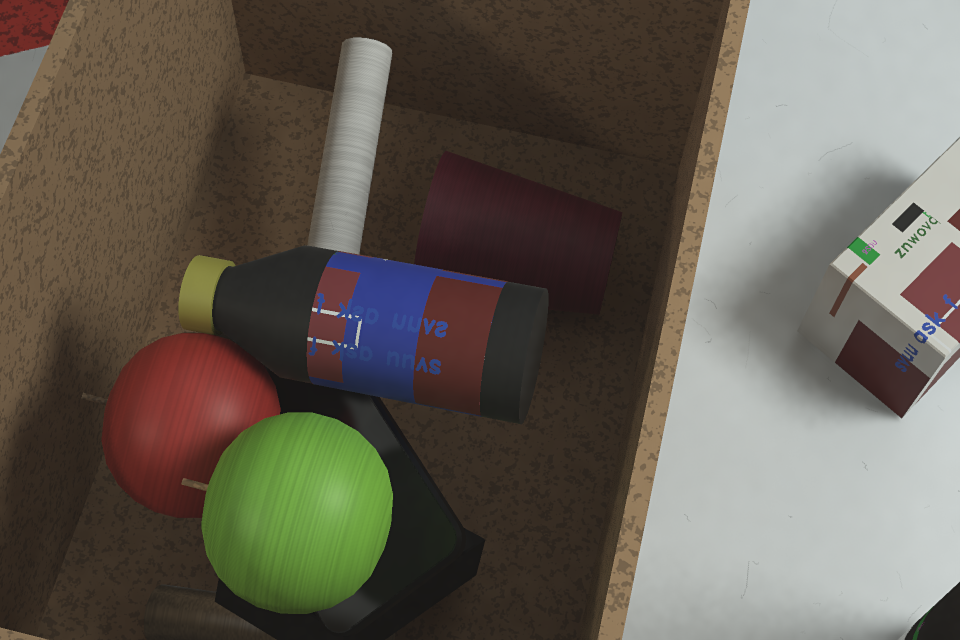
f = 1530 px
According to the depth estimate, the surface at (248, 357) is 59.4 centimetres from the camera.
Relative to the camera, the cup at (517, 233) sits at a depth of 72.6 centimetres.
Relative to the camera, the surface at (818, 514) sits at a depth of 74.5 centimetres.
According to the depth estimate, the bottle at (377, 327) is 56.5 centimetres from the camera.
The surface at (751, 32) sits 87.1 centimetres from the camera.
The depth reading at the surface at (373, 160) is 73.2 centimetres.
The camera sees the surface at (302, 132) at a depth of 83.1 centimetres.
